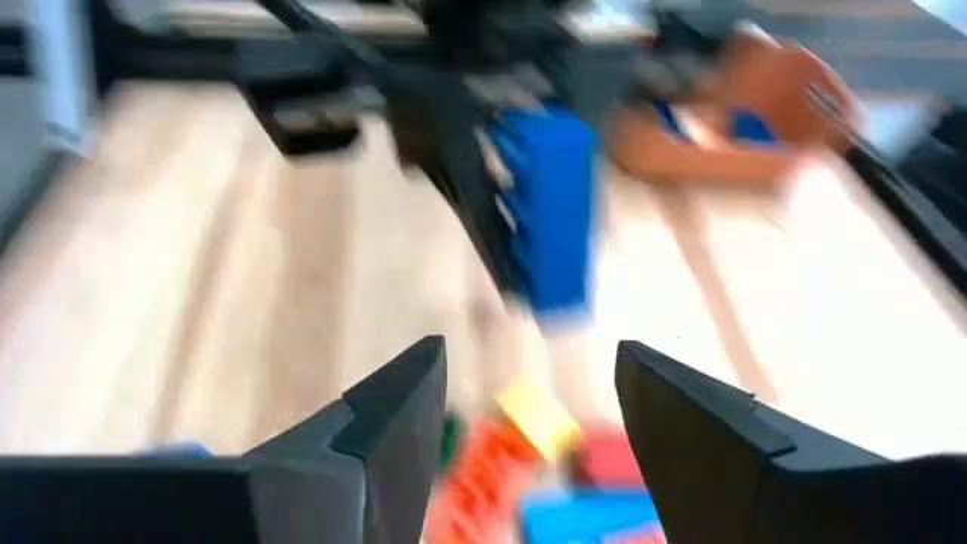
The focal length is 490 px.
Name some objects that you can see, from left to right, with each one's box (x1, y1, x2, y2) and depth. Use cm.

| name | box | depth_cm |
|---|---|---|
| red block | [425, 420, 542, 544] | 26.0 |
| yellow block | [497, 378, 582, 462] | 28.3 |
| red block | [576, 428, 645, 487] | 25.7 |

